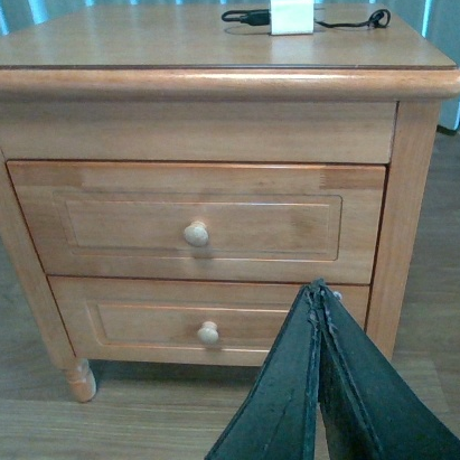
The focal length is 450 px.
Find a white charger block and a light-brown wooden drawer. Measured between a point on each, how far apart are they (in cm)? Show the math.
White charger block: pixel (292, 12), depth: about 47.6 cm
Light-brown wooden drawer: pixel (287, 224), depth: about 44.8 cm
Offset in the image plane: about 22.5 cm
Depth offset = 47.6 - 44.8 = 2.8 cm
Distance = sqrt(offset in the image plane^2 + depth offset^2) = sqrt(22.5^2 + 2.8^2) = 22.7 cm
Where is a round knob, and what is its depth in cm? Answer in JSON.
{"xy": [195, 233], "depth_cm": 44.4}
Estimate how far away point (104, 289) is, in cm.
50.7
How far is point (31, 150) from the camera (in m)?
0.422
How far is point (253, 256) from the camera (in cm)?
47.2
